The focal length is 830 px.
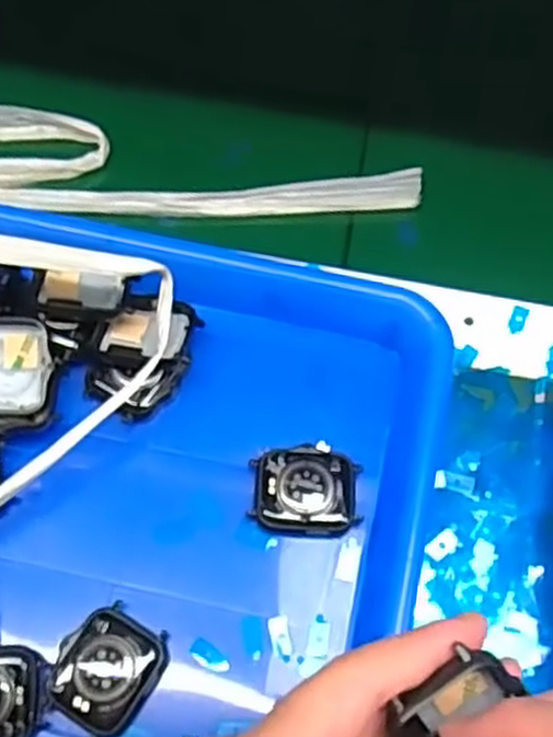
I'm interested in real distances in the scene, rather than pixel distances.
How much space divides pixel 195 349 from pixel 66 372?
0.060m

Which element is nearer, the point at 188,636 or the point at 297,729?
the point at 297,729

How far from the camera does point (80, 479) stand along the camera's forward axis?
0.369 meters

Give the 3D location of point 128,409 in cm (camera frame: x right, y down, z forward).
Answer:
(-6.7, 1.8, 37.5)

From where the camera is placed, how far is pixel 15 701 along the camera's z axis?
1.042 ft

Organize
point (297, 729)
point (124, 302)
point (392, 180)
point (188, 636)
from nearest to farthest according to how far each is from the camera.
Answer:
1. point (297, 729)
2. point (188, 636)
3. point (124, 302)
4. point (392, 180)

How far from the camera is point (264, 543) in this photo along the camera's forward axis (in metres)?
0.357

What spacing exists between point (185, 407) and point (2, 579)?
0.356 ft

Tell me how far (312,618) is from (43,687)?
11.1cm

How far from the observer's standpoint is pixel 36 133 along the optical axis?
0.454 metres

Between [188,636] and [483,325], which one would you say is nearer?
[188,636]

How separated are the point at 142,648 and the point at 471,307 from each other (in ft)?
0.734

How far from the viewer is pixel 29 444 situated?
1.205 feet

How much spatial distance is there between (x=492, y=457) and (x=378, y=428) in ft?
0.175

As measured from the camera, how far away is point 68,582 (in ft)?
1.151

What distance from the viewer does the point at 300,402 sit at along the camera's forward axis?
1.283ft

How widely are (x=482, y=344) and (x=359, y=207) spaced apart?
96mm

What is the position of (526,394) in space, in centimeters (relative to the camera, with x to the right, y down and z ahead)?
(11.8, 1.3, 39.5)

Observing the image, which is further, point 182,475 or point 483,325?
point 483,325

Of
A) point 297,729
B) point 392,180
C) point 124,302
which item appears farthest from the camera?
point 392,180

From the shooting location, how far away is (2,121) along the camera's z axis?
0.454 meters

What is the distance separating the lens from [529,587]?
35.6 cm

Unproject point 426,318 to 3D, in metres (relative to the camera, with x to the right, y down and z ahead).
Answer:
(0.068, -0.023, 0.378)
